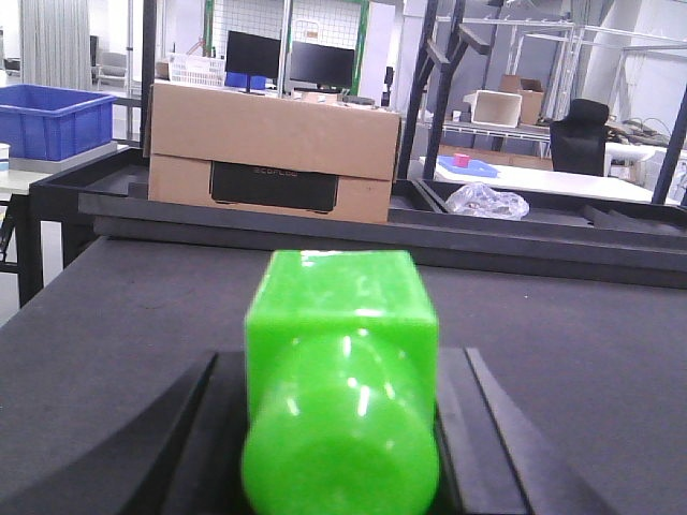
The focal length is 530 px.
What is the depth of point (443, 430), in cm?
8.7
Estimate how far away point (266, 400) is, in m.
0.08
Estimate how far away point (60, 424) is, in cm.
51.2
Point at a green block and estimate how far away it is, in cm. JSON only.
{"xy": [341, 311], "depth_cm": 9.0}
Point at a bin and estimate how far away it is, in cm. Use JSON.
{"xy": [53, 120], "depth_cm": 140.9}
